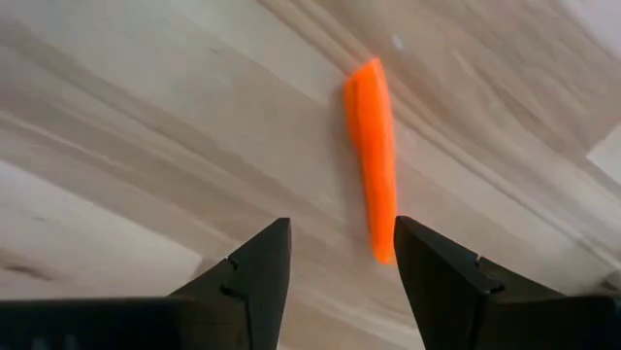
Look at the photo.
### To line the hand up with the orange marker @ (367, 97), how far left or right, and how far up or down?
Translate 0.009 m right and 0.041 m up.

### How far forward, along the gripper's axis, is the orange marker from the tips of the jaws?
About 0.025 m along the axis.

